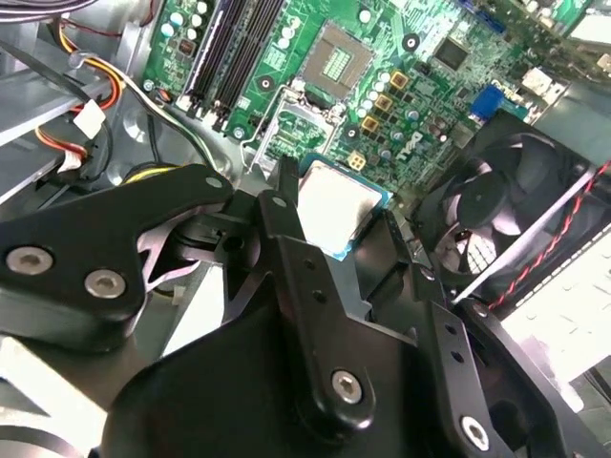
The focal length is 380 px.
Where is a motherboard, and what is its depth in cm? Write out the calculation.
Location: (380, 86)
Edge pixels: (171, 96), (553, 96)
Size in pixels = 553 - 171 = 382 px
Actual size ≈ 26.6 cm
Distance from the camera = focal length · actual size / size in pixels = 380 · 26.6 / 382 = 26.5 cm
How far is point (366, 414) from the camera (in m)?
0.060
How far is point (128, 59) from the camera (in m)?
0.268
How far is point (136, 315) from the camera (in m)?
0.064
